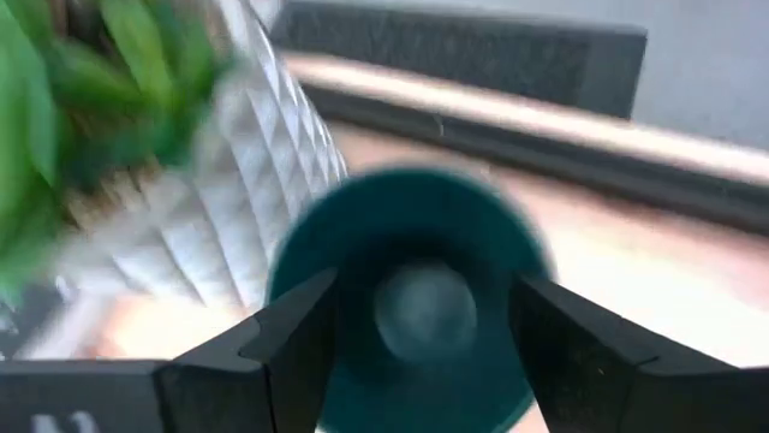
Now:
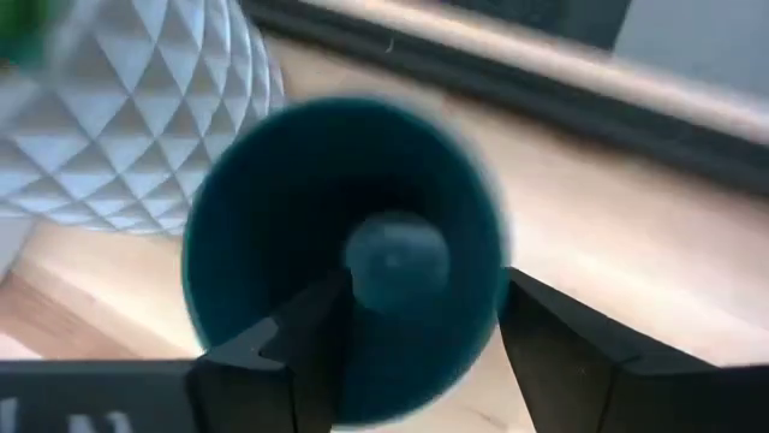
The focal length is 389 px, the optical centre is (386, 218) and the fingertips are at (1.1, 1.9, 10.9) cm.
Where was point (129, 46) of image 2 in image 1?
[250, 149]
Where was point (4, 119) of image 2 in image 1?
[160, 215]
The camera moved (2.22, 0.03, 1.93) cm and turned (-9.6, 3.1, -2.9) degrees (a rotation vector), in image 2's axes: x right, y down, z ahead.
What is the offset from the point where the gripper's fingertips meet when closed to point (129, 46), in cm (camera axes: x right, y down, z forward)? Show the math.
Match in image 1: (250, 149)
Lens distortion: small
With the camera's turn undone = (250, 149) rotated by (9.6, -3.1, 2.9) degrees = (224, 69)
Parallax in x = 224 - 129 = 95 px
Pixels from centre = 224 - 386 = -162 px
Depth = (focal length · move right - pixels from centre · move ahead) / parallax = (389 · 2.22 - (-162) · 1.93) / 95 = (863.58 - (-312.66)) / 95 = 1176.24 / 95 = 12.4 cm
Right of the camera ≈ -8.3 cm
Down from the camera ≈ -5.6 cm
From the fingertips = (right, down, depth) - fingertips = (-8.3, -5.6, 12.4) - (1.1, 1.9, 10.9) = (-9.4, -7.5, 1.5) cm
Is that point where the fingertips would close? no
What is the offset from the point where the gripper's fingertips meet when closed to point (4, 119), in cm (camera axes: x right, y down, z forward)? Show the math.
Match in image 1: (160, 215)
Lens distortion: small
With the camera's turn undone = (160, 215) rotated by (9.6, -3.1, 2.9) degrees = (129, 135)
Parallax in x = 129 - 4 = 125 px
Pixels from centre = 129 - 386 = -257 px
Depth = (focal length · move right - pixels from centre · move ahead) / parallax = (389 · 2.22 - (-257) · 1.93) / 125 = (863.58 - (-496.01)) / 125 = 1359.59 / 125 = 10.9 cm
Right of the camera = (x - centre x) · depth / focal length = (4 - 386) · 10.9 / 389 = -10.7 cm
Down from the camera = (y - centre y) · depth / focal length = (119 - 218) · 10.9 / 389 = -2.8 cm
From the fingertips = (right, down, depth) - fingertips = (-10.7, -2.8, 10.9) - (1.1, 1.9, 10.9) = (-11.8, -4.7, 0.0) cm
Is that point where the fingertips would close? no
